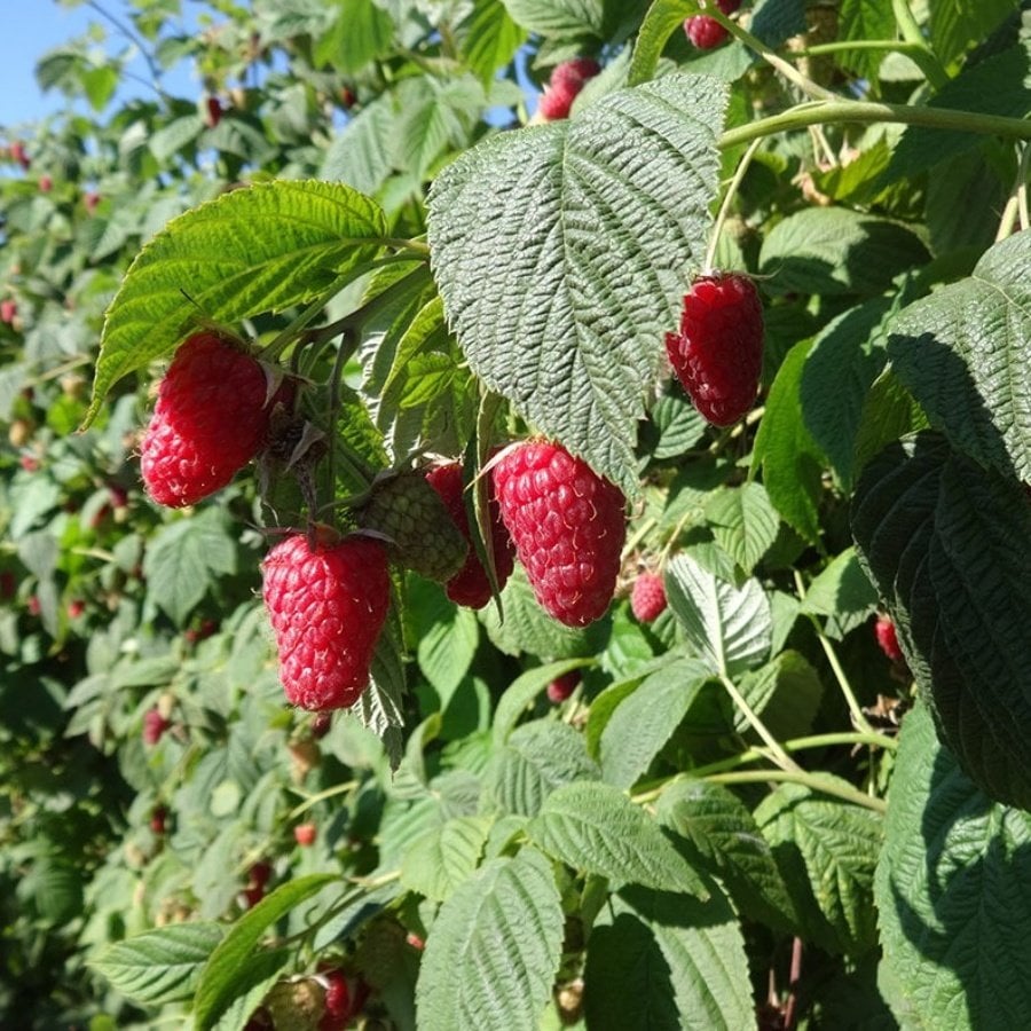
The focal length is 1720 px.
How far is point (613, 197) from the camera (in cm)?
22.1
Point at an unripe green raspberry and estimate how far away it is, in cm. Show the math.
Position in the image: (415, 525)
Endpoints: (377, 480), (455, 573)
Apparent size = √((455 − 377)² + (573 − 480)²) = 121 px
Real size ≈ 1.8 cm
Depth = focal length × real size ÷ apparent size = 1720 × 1.8 ÷ 121 = 25.6 cm
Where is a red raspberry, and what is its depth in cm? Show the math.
Position in the image: (563, 527)
Endpoints: (530, 442), (595, 619)
Apparent size = √((595 − 530)² + (619 − 442)²) = 189 px
Real size ≈ 2.9 cm
Depth = focal length × real size ÷ apparent size = 1720 × 2.9 ÷ 189 = 26.4 cm
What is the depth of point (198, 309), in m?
0.250
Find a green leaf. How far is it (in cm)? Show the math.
Position in the image: (577, 257)
Endpoints: (533, 422), (626, 92)
Apparent size = √((626 − 533)² + (422 − 92)²) = 343 px
Real size ≈ 4.4 cm
Depth = focal length × real size ÷ apparent size = 1720 × 4.4 ÷ 343 = 22.1 cm
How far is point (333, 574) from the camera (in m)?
0.258
